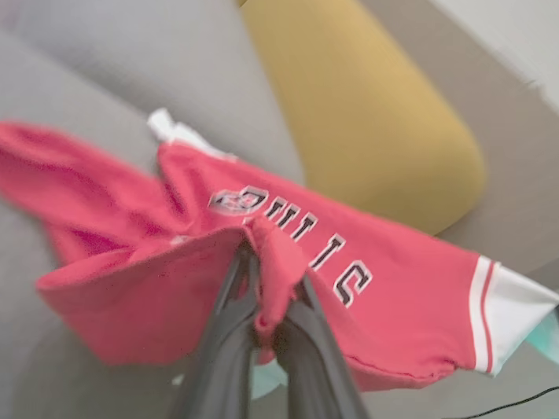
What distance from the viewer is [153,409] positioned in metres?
0.226

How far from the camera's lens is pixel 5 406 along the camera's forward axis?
0.169 meters

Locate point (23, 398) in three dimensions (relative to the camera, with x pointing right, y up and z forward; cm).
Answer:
(-12.5, -9.2, 17.7)

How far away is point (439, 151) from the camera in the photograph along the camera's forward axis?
75.7 cm

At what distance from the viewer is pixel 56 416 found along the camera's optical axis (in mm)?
183

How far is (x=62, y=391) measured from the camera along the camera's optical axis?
0.192 m

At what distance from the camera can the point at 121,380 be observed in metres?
0.222

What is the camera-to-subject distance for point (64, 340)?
20.9 cm

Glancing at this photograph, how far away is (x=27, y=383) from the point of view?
182 mm

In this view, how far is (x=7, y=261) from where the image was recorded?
21.0 cm
